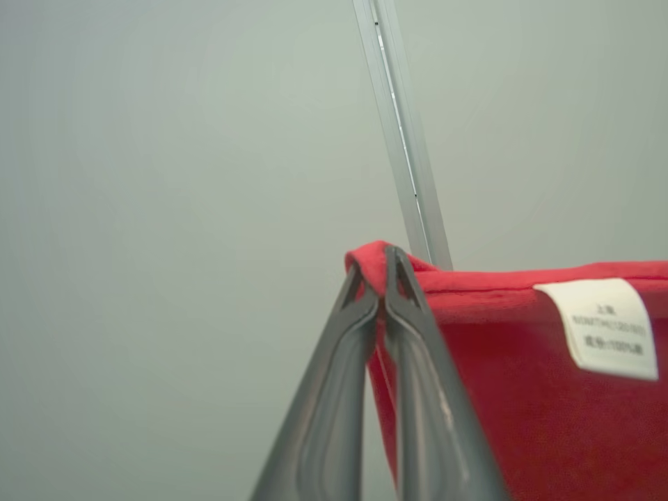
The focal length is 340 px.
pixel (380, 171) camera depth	54.6 centimeters.
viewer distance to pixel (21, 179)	46.8 centimeters.
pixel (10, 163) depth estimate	46.3 centimeters.
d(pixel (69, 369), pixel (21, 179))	26.2 centimeters.
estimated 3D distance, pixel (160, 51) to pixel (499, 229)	56.0 centimeters.
